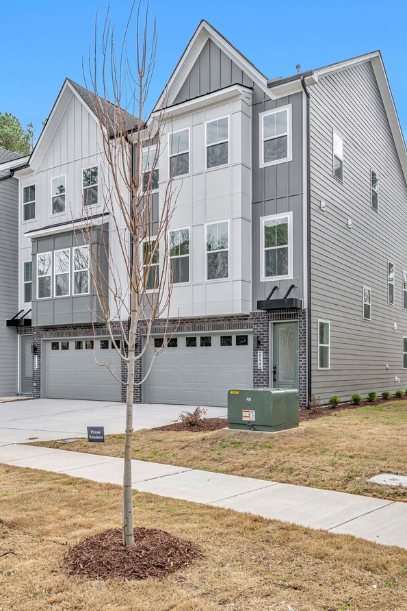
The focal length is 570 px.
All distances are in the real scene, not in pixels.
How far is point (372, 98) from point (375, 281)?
6631 mm

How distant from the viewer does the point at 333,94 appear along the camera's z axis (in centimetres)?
1747

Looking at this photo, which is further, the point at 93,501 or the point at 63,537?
the point at 93,501

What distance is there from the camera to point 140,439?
1083 centimetres

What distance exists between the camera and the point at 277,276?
1585 centimetres

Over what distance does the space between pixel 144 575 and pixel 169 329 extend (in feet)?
45.5

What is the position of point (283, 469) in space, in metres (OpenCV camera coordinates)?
(1.10, 2.25, 7.85)

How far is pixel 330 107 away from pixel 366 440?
11.2 meters

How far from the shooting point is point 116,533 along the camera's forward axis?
499 centimetres

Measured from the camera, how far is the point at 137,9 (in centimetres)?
540

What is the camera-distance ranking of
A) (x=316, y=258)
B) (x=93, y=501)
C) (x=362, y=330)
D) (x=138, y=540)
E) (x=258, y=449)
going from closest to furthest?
(x=138, y=540), (x=93, y=501), (x=258, y=449), (x=316, y=258), (x=362, y=330)

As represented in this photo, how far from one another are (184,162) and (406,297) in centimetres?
1170

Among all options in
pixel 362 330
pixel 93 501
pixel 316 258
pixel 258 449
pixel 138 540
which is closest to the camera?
pixel 138 540

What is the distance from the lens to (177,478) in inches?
299

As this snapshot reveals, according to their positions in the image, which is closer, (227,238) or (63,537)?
(63,537)

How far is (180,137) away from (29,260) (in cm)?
869

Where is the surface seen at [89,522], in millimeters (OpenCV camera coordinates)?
(-1098, 2093, 5549)

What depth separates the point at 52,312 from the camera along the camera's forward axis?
67.7 feet

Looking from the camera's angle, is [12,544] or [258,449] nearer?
[12,544]

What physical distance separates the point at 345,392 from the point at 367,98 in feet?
34.5

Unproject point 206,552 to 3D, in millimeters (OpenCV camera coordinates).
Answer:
(28, 2037, 4729)

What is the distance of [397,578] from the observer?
4137 mm

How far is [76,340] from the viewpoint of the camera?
820 inches
